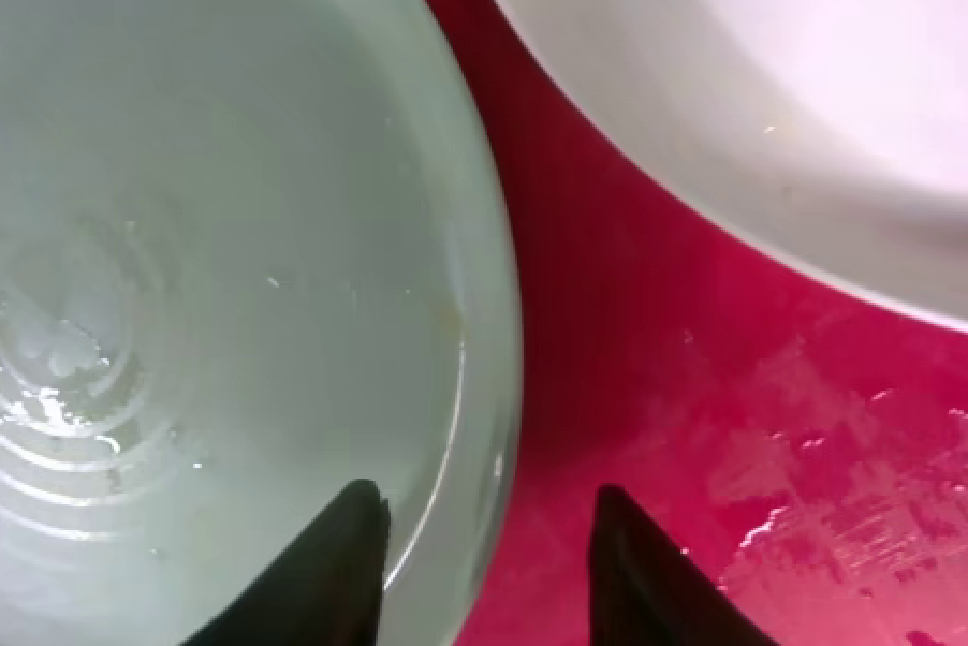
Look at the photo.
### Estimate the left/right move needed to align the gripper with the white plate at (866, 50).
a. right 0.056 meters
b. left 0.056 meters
a. right 0.056 meters

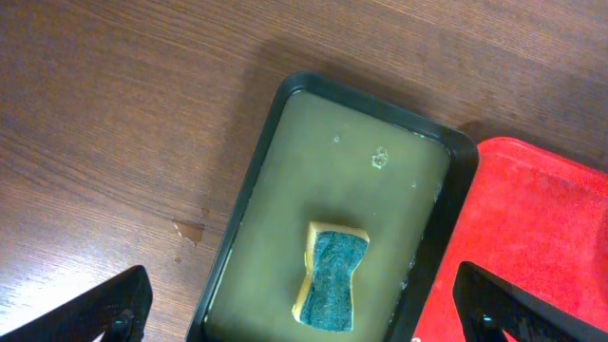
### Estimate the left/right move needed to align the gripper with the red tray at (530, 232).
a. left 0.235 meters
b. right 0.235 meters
b. right 0.235 meters

